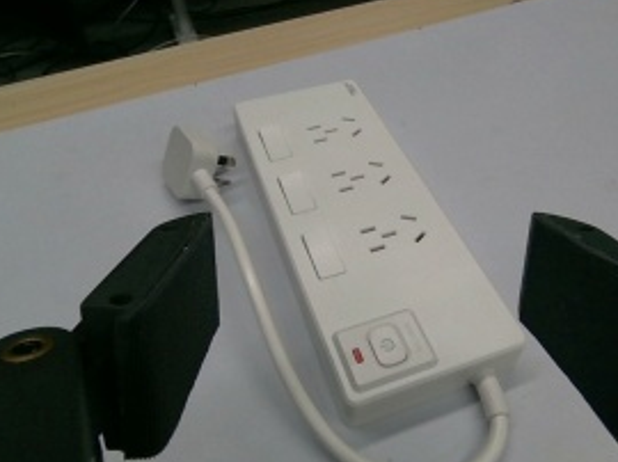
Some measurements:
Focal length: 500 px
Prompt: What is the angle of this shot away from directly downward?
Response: 40 deg

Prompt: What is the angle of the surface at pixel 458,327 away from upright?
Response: 89 deg

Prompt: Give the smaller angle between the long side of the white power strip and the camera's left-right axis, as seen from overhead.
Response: 72 deg

